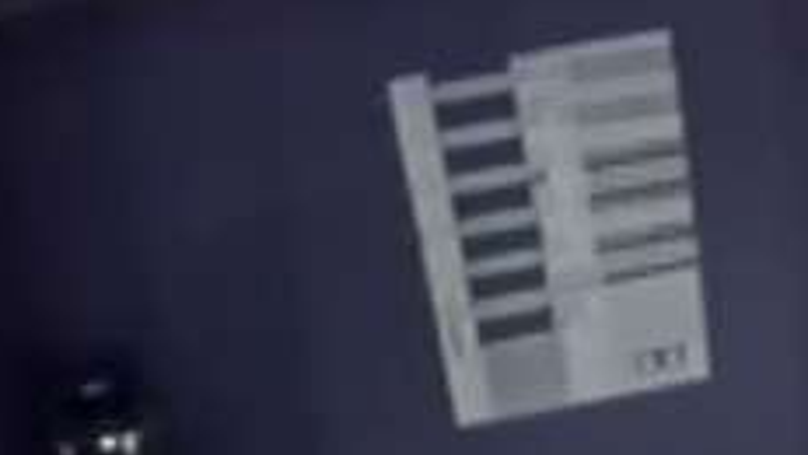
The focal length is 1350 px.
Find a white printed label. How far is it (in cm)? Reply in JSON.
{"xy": [543, 145], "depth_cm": 16.6}
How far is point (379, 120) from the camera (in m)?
0.164
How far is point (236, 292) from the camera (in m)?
0.175
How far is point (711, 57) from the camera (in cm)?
15.9
